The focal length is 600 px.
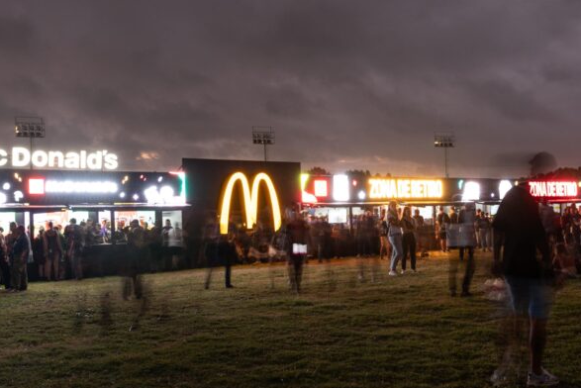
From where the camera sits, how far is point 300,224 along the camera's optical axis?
13890 mm

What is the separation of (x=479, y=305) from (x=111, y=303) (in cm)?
763

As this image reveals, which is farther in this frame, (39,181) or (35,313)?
(39,181)

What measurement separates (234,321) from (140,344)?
2.07 metres

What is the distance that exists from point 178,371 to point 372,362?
2.27 metres

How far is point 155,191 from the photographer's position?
26537mm

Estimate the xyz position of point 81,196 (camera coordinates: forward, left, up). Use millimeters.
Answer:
(25415, 8816, -124)

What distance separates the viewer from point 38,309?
1272cm

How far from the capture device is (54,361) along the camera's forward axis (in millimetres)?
7623

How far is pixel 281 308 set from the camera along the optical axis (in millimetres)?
11431

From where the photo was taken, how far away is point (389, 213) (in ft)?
55.8

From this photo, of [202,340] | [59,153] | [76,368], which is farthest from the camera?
[59,153]

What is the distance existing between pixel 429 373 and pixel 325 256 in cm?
1844

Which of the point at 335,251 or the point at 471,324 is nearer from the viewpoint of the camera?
the point at 471,324

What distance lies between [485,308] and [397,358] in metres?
4.15

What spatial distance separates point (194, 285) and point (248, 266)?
6233 mm

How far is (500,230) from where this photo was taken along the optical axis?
601cm

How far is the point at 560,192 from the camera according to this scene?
4411 cm

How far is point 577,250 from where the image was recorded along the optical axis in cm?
1612

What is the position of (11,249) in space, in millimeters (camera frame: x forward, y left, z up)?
(17264, 8012, -1619)

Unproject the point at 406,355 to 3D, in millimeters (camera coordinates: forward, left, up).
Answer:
(7314, -1429, -2001)

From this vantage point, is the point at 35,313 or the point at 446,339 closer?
the point at 446,339

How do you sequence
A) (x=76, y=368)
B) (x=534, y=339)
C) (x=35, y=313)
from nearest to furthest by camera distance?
1. (x=534, y=339)
2. (x=76, y=368)
3. (x=35, y=313)
